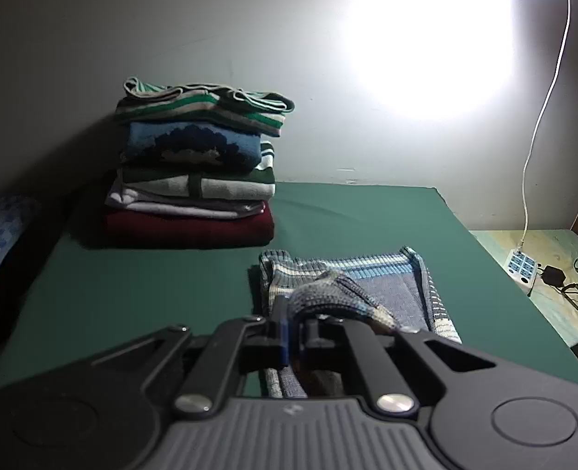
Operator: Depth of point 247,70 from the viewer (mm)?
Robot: 592 millimeters
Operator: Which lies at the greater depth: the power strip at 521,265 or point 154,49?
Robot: the power strip at 521,265
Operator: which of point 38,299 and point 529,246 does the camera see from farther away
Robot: point 529,246
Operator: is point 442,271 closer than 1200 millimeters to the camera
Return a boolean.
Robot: true
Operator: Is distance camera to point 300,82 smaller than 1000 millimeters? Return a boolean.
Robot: true
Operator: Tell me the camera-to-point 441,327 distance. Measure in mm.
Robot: 423 millimeters
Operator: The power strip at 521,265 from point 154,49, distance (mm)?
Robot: 987 millimeters
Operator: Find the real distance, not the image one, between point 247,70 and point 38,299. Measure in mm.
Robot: 522 millimeters
